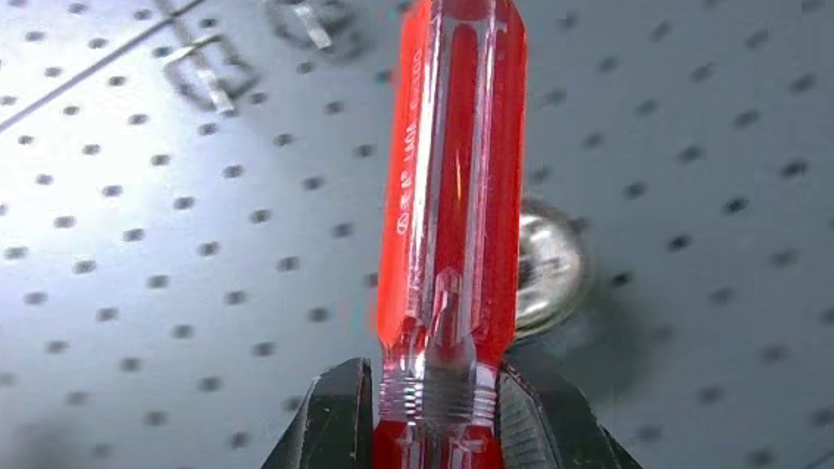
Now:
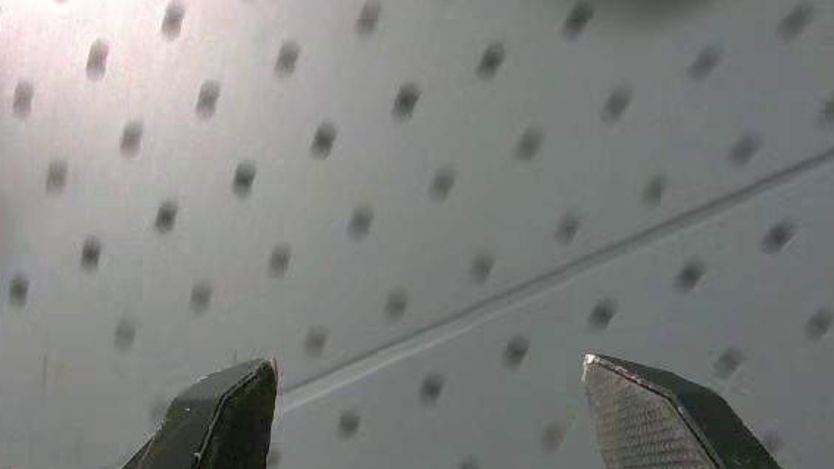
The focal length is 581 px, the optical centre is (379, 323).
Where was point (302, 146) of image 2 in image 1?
out of view
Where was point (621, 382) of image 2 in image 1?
on the gripper
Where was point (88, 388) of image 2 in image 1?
out of view
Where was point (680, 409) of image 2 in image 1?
on the gripper
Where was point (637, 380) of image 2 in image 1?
on the gripper
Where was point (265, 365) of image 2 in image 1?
on the gripper
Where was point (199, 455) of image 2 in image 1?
on the gripper
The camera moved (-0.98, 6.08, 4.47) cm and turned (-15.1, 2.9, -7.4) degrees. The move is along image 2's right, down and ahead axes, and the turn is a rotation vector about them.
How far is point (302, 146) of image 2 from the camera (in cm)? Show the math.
Match in image 1: out of view, so can't triangulate
Estimated depth ≈ 17.4 cm
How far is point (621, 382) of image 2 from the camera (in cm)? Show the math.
Match in image 1: it moves with the camera, so can't triangulate
Estimated depth ≈ 9.2 cm
